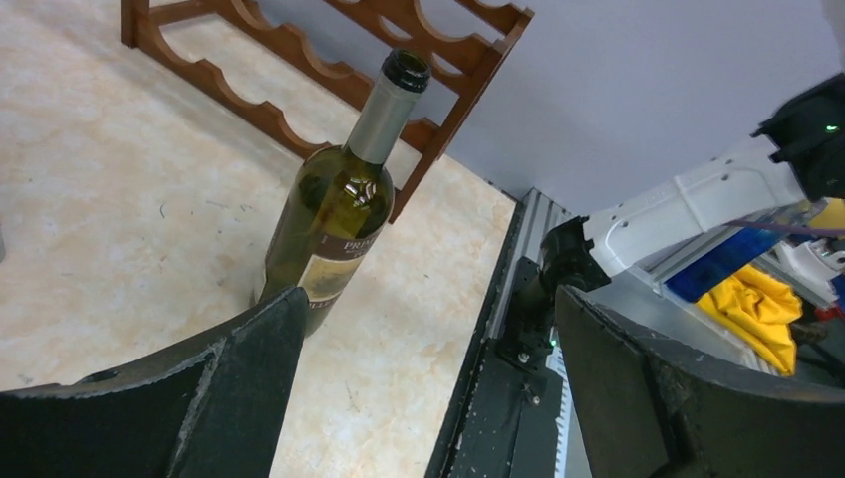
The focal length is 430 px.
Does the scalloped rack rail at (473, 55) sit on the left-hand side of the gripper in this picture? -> nope
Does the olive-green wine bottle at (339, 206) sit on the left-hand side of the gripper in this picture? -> yep
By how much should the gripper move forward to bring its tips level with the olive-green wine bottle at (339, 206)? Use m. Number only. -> 0.121
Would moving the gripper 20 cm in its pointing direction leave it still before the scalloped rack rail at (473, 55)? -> yep
